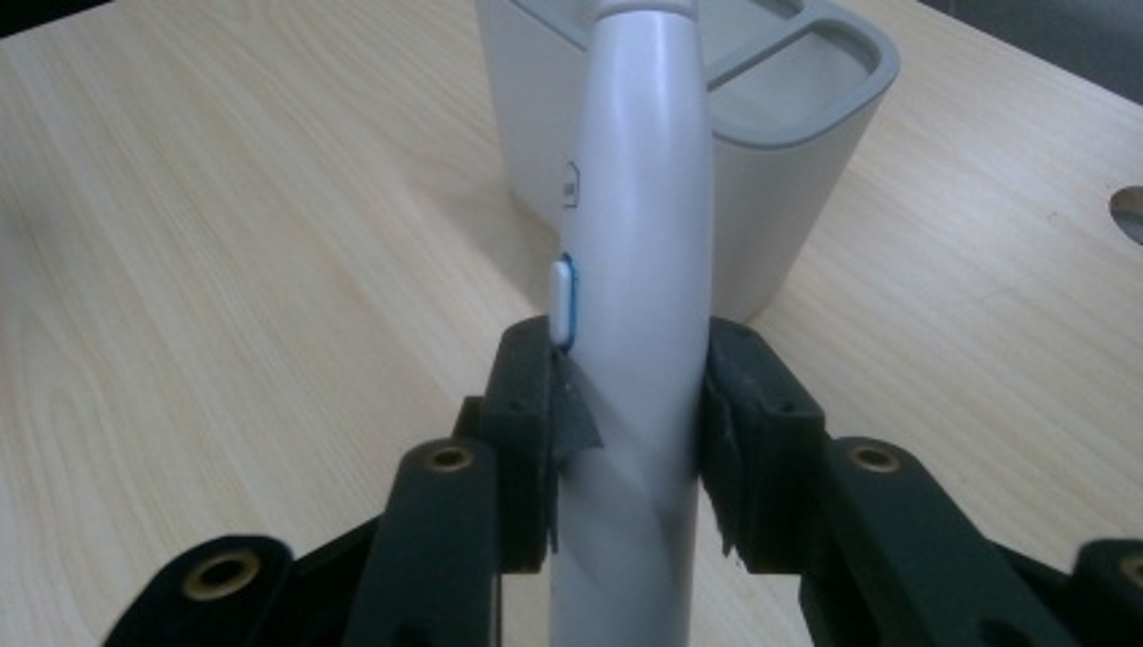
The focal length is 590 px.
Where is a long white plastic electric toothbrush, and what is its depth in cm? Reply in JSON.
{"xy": [632, 268], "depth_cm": 8.4}
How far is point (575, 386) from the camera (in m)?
0.089
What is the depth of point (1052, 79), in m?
0.345
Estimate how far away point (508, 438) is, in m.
0.072
